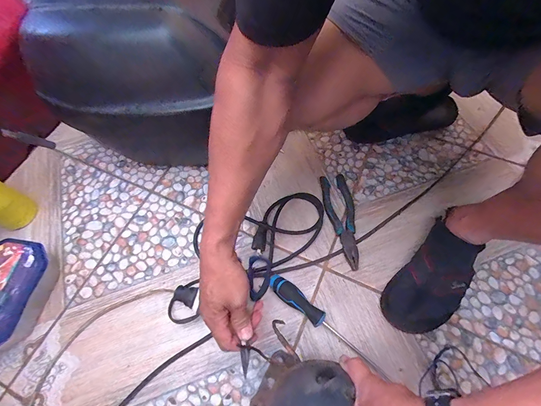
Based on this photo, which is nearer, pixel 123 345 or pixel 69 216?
pixel 123 345

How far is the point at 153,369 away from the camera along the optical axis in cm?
47.4

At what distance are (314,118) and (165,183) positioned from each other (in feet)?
1.22

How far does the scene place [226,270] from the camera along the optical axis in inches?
14.11

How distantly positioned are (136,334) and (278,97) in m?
0.46

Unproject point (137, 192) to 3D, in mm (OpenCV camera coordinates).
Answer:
(-293, -23, 627)

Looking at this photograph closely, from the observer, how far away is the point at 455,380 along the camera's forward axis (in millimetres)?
456

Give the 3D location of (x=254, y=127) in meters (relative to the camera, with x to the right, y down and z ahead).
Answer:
(-0.019, -0.087, 0.329)

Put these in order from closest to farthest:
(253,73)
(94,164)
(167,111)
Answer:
(253,73) < (167,111) < (94,164)

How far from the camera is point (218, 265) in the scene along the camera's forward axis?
353 mm

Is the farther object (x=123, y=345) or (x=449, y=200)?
(x=449, y=200)

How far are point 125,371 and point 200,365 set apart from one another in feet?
0.41

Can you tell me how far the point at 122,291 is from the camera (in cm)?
53.0

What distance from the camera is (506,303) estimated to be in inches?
20.14

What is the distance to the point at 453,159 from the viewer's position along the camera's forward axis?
64.9 cm

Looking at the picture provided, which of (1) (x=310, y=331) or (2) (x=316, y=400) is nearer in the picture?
(2) (x=316, y=400)

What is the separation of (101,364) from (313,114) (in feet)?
1.77

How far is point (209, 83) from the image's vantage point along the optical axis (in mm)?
500

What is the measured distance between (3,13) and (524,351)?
1.20m

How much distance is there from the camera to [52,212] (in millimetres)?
607

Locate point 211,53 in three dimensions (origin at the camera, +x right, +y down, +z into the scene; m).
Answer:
(-0.101, -0.254, 0.484)

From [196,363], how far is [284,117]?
1.378 feet

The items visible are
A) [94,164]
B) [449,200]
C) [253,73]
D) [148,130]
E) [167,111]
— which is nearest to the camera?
[253,73]
